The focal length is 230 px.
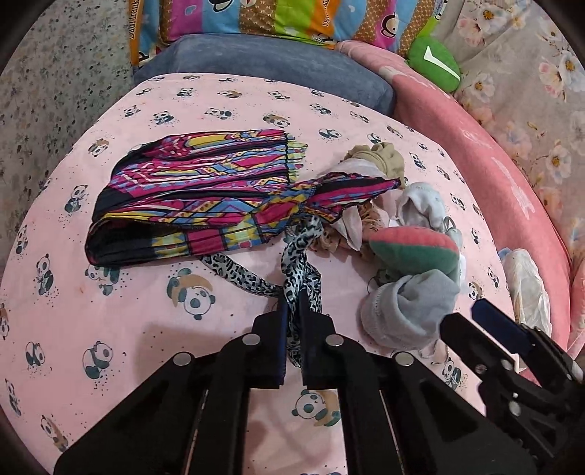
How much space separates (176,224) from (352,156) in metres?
0.179

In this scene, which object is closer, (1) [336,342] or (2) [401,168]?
(1) [336,342]

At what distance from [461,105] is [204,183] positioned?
57.06 inches

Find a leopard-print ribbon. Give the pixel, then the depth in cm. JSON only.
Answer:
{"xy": [300, 263], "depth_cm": 12.5}

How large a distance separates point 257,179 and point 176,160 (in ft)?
0.266

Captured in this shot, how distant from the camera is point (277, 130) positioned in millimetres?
241

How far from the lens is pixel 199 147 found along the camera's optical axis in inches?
7.62

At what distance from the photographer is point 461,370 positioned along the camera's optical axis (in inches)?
5.91

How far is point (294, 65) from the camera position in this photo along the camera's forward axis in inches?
18.44

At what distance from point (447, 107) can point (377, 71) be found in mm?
301

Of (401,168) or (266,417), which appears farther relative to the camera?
(401,168)

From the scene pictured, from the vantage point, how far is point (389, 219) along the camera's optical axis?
8.54 inches

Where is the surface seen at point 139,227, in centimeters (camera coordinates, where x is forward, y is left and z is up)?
(12.7, 10.4, 0.7)

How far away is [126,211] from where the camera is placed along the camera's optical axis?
11.5cm

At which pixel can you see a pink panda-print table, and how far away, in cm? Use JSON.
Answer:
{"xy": [109, 322], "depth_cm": 10.7}

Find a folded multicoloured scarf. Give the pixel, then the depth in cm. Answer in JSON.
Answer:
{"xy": [190, 193], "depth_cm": 14.1}

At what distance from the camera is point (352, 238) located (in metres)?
0.161

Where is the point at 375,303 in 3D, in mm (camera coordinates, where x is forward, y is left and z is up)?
(136, -54, -43)

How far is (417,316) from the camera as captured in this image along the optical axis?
0.372ft

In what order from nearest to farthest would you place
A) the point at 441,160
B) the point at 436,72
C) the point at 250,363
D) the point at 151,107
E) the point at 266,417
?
the point at 250,363 → the point at 266,417 → the point at 151,107 → the point at 441,160 → the point at 436,72
